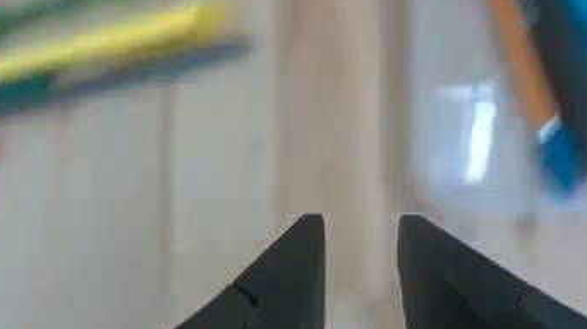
How far back from the lens is point (541, 131)? No need to be exact. Tell me briefly.
Answer:
Around 22 cm.
Any idea how far point (337, 165) is from point (440, 29)? No need to be exact. Tell me briefly.
Answer:
Roughly 7 cm.
Camera-to-point (337, 165) range? No need to be exact. Tell me briefly.
Answer:
I'd say 23 cm.
Pick the nearer of point (538, 112) and point (484, 328). Tell me briefly.
Answer:
The nearer one is point (484, 328).
what is distance of point (440, 29) to the camera
No need to be exact. Tell me briefly.
Answer:
Around 23 cm.
